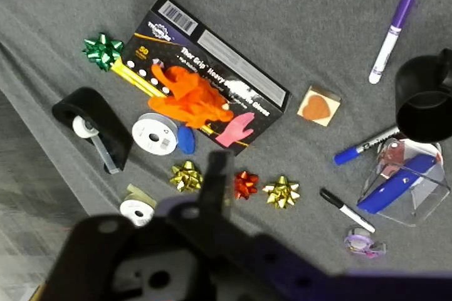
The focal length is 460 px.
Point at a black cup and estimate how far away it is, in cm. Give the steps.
Pixel: (429, 111)
Opposite edges: (426, 55), (431, 142)
Size in pixels = √((431 − 426)² + (142 − 55)²) = 87 px
Actual size ≈ 12.0 cm
Distance = focal length × actual size / size in pixels = 460 × 12.0 / 87 = 63.4 cm
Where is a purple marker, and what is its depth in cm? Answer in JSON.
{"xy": [407, 1], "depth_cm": 60.2}
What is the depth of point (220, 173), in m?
0.137
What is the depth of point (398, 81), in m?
0.650
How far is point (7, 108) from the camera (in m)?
2.056
